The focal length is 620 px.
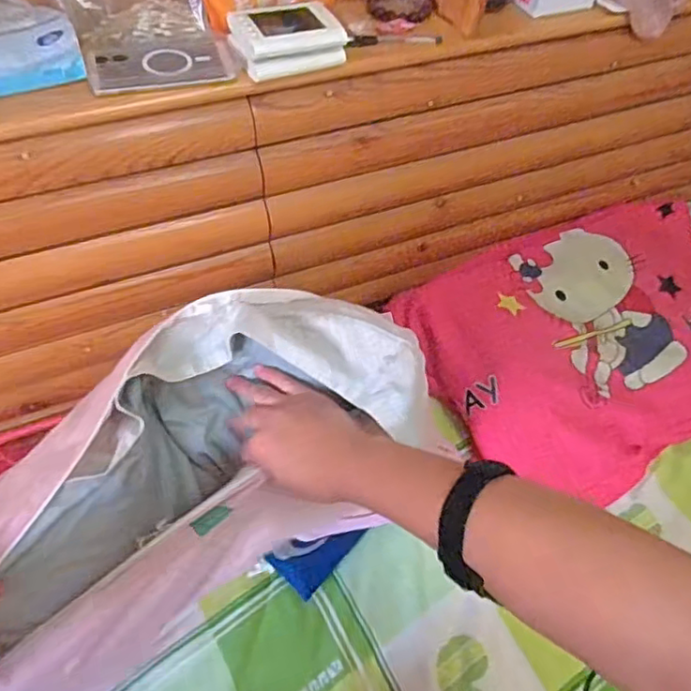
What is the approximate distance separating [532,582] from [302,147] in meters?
0.57

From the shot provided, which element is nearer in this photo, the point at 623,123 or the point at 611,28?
the point at 611,28

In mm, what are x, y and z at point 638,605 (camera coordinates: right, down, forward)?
(145, 128, 317)

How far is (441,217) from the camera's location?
3.052 ft

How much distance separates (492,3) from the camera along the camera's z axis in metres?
0.78

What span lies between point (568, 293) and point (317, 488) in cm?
61.8

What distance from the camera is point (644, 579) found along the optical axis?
0.32 metres

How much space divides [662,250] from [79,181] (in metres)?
0.86

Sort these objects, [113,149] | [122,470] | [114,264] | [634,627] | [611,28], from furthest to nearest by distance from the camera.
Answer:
[611,28] → [114,264] → [113,149] → [122,470] → [634,627]

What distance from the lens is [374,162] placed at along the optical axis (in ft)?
2.71

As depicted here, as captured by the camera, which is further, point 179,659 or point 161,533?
point 179,659

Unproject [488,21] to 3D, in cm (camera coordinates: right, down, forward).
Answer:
(18.4, -41.7, 79.1)

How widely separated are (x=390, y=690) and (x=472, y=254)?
0.61 m

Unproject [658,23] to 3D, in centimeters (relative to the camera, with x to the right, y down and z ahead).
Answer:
(43.3, -44.6, 85.9)

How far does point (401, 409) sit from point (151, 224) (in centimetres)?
40.8

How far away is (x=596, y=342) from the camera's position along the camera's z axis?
0.91 metres

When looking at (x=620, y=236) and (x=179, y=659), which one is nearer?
(x=179, y=659)

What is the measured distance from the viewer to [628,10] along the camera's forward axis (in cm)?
85.0

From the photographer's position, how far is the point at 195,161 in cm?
70.9

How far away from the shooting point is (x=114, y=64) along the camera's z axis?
667 millimetres

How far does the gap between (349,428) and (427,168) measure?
51.0 cm

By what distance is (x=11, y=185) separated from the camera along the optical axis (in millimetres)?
642

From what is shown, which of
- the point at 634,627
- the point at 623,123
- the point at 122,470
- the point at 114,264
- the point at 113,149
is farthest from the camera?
the point at 623,123
